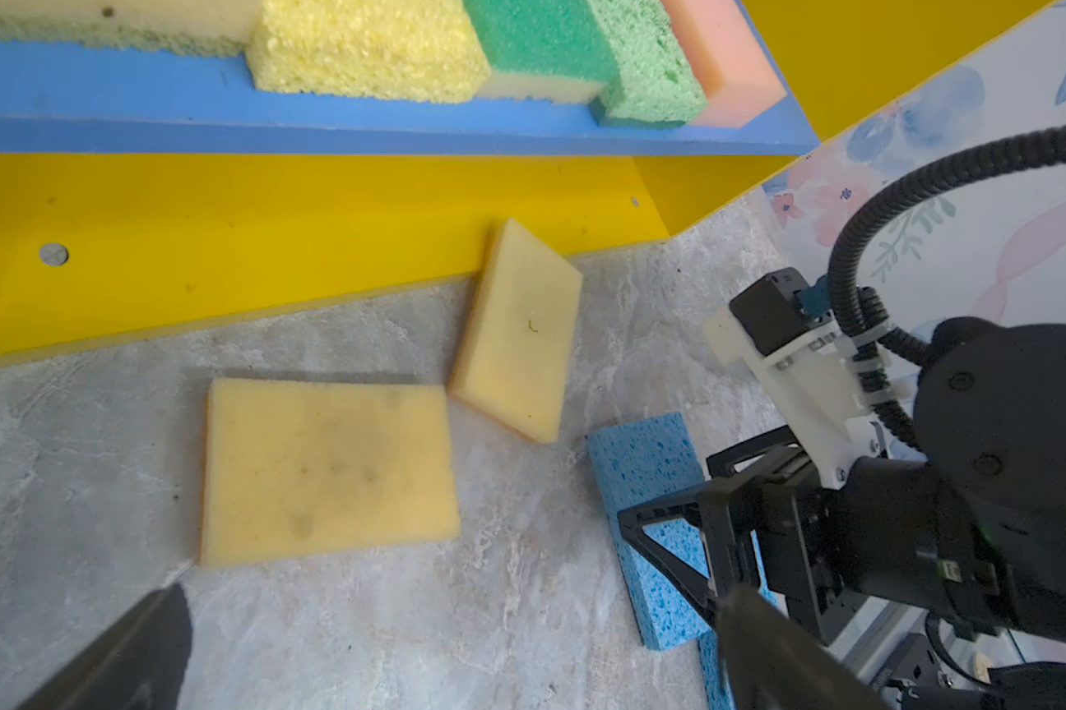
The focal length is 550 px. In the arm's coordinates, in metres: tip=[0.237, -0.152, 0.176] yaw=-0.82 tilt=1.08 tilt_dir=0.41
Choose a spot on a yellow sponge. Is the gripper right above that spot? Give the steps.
Yellow sponge: at (363, 29)
Going straight down, the gripper lands at: (224, 633)
Gap right in the picture: about -0.023 m, after correcting for the viewing angle (in raw pixels, the point is right of the landing spot)
Gap up in the picture: about 0.136 m
Picture right, in the arm's axes = (cos(yaw), sin(yaw)) = (cos(-0.82), sin(-0.82)) = (0.682, -0.731)
Picture up, in the arm's axes = (-sin(yaw), cos(yaw)) = (0.731, 0.682)
Move = gap right * picture right + gap up * picture up = -0.023 * (0.682, -0.731) + 0.136 * (0.731, 0.682) = (0.084, 0.110) m
Goal = tip + move = (0.237, -0.152) + (0.084, 0.110) = (0.321, -0.042) m
Length of the move = sqrt(0.084^2 + 0.110^2) = 0.138 m
Lined up (within 0.02 m)? 0.138 >= 0.02, so no
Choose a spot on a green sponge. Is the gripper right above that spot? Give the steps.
Green sponge: at (534, 22)
Going straight down, the gripper lands at: (224, 633)
Gap right in the picture: about 0.038 m
Gap up in the picture: about 0.179 m
Picture right, in the arm's axes = (cos(yaw), sin(yaw)) = (cos(-0.82), sin(-0.82)) = (0.682, -0.731)
Picture up, in the arm's axes = (-sin(yaw), cos(yaw)) = (0.731, 0.682)
Move = gap right * picture right + gap up * picture up = 0.038 * (0.682, -0.731) + 0.179 * (0.731, 0.682) = (0.157, 0.094) m
Goal = tip + move = (0.237, -0.152) + (0.157, 0.094) = (0.394, -0.058) m
Length of the move = sqrt(0.157^2 + 0.094^2) = 0.183 m
Lined up (within 0.02 m)? 0.183 >= 0.02, so no
